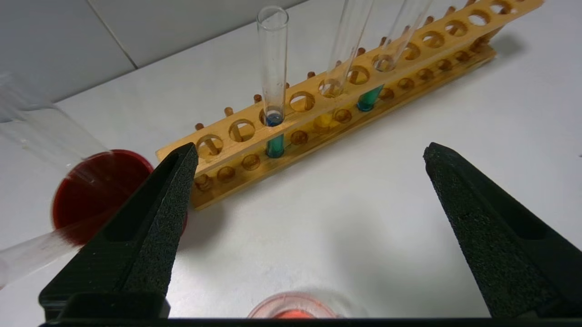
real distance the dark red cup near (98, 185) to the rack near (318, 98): 0.204 m.
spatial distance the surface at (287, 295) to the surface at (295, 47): 0.301 m.
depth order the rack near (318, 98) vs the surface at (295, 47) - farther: The surface at (295, 47).
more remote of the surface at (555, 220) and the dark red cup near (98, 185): The surface at (555, 220).
